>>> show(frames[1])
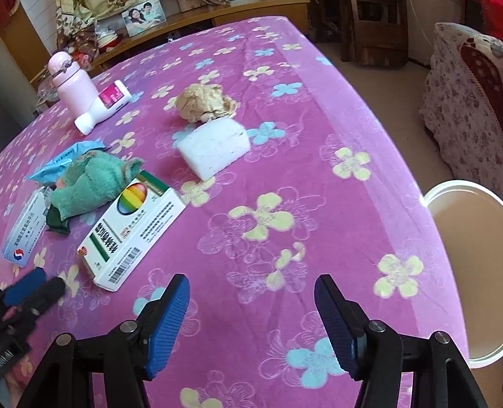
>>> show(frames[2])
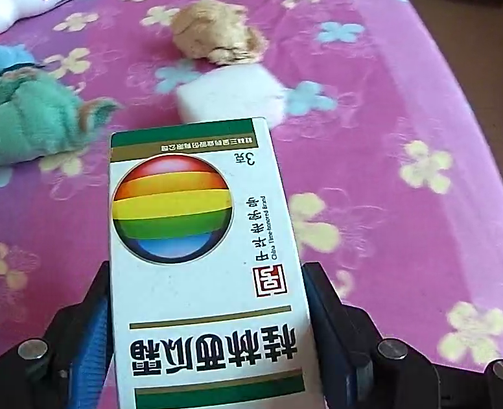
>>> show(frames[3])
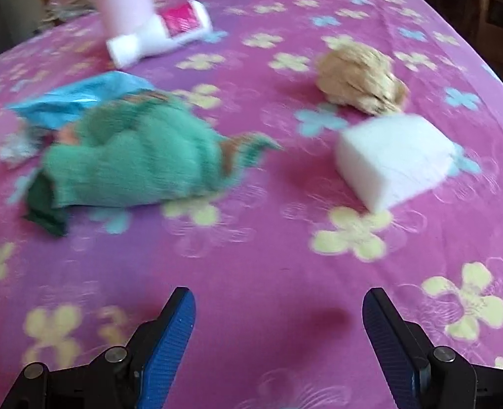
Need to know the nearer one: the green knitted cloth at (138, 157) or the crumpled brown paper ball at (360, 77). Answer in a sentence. Depth-wise, of the green knitted cloth at (138, 157) and the crumpled brown paper ball at (360, 77), the nearer is the green knitted cloth.
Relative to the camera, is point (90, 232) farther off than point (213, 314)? Yes
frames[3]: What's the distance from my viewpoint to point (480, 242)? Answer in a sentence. Measured from the camera, point (480, 242) is 13.2 cm away.
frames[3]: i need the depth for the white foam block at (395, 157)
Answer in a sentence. From the look of it, the white foam block at (395, 157) is 13.5 cm from the camera.
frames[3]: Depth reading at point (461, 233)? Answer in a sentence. The camera sees point (461, 233) at a depth of 13.7 cm.
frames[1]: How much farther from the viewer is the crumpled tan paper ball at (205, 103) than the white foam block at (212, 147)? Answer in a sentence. Measured from the camera, the crumpled tan paper ball at (205, 103) sits behind the white foam block at (212, 147) by 4.1 cm.
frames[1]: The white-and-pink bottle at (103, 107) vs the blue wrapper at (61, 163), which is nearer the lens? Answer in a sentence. Of the white-and-pink bottle at (103, 107) and the blue wrapper at (61, 163), nearest the camera position is the blue wrapper.
